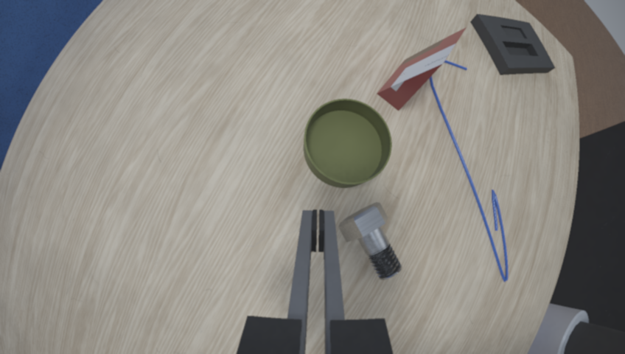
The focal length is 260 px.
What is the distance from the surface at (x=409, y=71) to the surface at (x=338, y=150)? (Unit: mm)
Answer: 87
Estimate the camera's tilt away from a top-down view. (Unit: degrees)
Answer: 11
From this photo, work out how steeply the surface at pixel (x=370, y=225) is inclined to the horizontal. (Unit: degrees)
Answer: 0
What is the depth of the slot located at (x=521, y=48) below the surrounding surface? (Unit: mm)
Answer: 14
